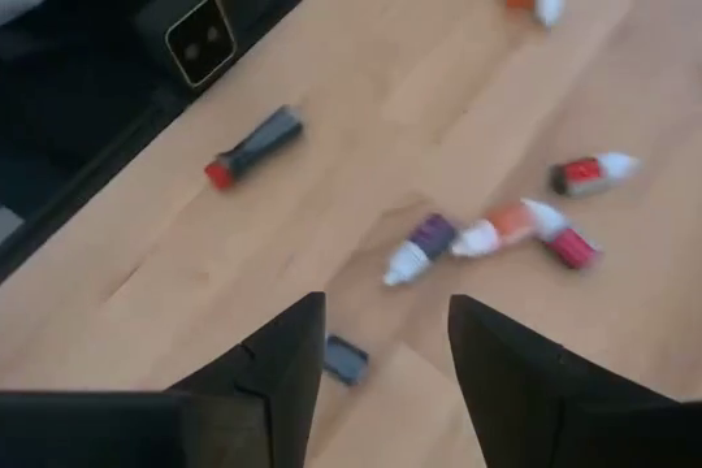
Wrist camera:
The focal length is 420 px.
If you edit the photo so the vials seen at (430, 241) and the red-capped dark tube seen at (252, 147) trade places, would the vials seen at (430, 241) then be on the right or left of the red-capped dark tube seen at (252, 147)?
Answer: Left.
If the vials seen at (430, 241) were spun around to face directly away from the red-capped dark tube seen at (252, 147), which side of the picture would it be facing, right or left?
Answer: Right.
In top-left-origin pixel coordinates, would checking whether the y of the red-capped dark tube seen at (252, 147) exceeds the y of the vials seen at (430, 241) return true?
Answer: No.
